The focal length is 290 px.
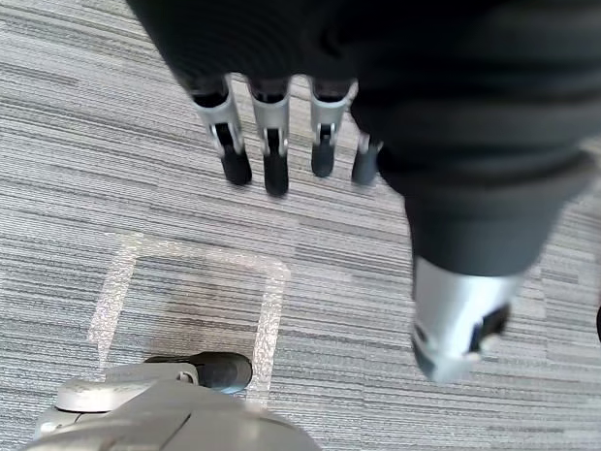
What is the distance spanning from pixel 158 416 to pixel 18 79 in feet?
2.32

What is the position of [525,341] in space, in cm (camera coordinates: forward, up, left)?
(66.9, -27.4, -53.0)

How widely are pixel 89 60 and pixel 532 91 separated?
2.610 ft

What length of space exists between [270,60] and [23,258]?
64.0 centimetres

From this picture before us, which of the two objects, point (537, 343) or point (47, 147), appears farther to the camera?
point (537, 343)

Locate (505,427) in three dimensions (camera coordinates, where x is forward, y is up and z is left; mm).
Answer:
(601, -430, -437)

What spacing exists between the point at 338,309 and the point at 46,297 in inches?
20.38

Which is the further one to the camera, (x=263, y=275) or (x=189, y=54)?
(x=263, y=275)

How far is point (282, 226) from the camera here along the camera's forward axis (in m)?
0.61

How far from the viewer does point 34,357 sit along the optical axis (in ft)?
1.55

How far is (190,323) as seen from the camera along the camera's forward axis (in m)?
0.53

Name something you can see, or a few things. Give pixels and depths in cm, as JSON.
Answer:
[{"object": "pale taped square", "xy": [187, 283], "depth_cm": 54.7}]

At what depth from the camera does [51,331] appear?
48.8 centimetres

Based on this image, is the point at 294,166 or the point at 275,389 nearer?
the point at 275,389

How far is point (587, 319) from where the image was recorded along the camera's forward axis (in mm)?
729

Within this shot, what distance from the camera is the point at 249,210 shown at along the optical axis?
23.81 inches

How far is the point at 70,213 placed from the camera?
21.04 inches

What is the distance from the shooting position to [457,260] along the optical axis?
0.233 ft
